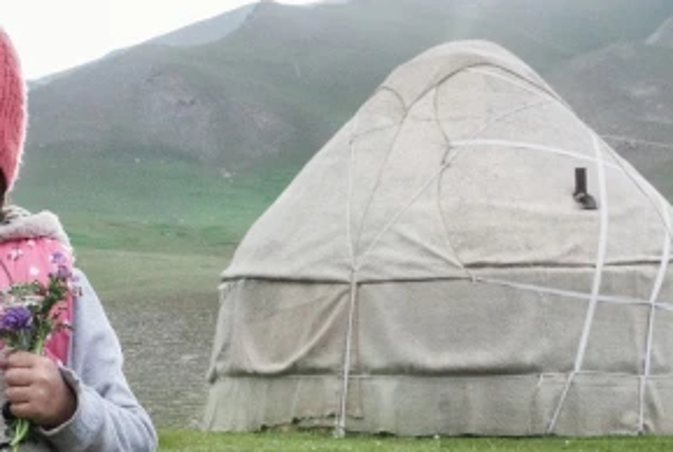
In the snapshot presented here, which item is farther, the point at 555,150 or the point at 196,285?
the point at 196,285

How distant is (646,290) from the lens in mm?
18026

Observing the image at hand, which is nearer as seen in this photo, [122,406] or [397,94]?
[122,406]

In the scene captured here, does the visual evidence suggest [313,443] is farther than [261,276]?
No

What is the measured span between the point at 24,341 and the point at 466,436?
14.8 metres

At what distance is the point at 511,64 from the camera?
21336mm

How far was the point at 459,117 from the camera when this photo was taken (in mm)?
19933

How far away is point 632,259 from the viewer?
1812 centimetres

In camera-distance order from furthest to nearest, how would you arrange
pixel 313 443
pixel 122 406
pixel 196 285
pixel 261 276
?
pixel 196 285 → pixel 261 276 → pixel 313 443 → pixel 122 406

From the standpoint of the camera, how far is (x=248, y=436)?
56.4 feet

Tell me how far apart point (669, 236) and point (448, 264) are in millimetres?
2950

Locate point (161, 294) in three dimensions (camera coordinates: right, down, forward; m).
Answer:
(-5.67, 2.23, 48.79)

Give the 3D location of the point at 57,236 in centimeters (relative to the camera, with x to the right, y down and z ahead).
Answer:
(-57, 2, 308)

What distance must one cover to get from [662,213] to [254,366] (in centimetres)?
552

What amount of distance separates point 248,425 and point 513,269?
401cm

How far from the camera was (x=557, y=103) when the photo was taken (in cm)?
2106

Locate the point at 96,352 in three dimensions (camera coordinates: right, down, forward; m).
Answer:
(-0.49, 0.26, 3.08)

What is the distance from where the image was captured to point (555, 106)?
20.8 metres

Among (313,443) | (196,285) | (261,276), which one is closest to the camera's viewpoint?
(313,443)

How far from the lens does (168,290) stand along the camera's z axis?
49.9m

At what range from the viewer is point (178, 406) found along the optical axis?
3041 cm

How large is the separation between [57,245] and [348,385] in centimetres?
1507

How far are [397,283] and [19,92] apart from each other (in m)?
14.8
